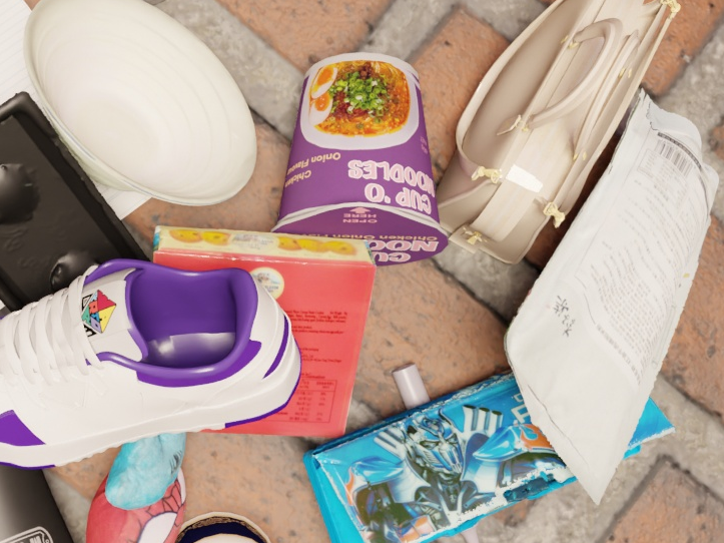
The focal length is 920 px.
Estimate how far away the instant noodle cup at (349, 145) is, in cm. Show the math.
Opposite edges: (377, 54), (377, 265)
Actual span ≈ 14.5 cm
Apparent span = 265 - 54 = 211 px
Distance from the camera = focal length × actual span / apparent span = 920 × 14.5 / 211 = 63.2 cm
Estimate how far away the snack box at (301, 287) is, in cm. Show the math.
Opposite edges: (153, 260), (373, 260)
Actual span ≈ 14.9 cm
Apparent span = 373 - 153 = 220 px
Distance from the camera = focal length × actual span / apparent span = 920 × 14.9 / 220 = 62.3 cm
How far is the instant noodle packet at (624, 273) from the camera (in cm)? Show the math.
Opposite edges: (687, 119), (548, 441)
Actual span ≈ 24.0 cm
Apparent span = √((687 - 548)² + (441 - 119)²) = 351 px
Distance from the camera = focal length × actual span / apparent span = 920 × 24.0 / 351 = 62.9 cm
